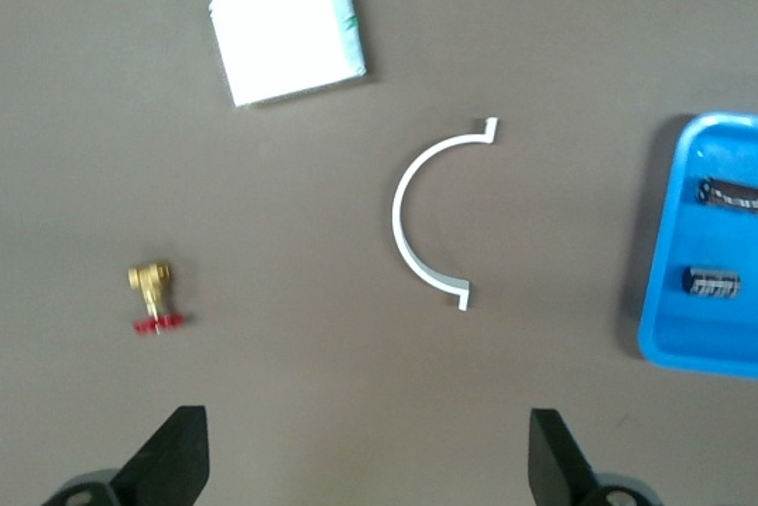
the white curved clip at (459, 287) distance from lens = 57.3 centimetres
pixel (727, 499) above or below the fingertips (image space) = below
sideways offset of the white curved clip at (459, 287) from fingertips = right 6.9 centimetres
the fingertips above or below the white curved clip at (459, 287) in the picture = below
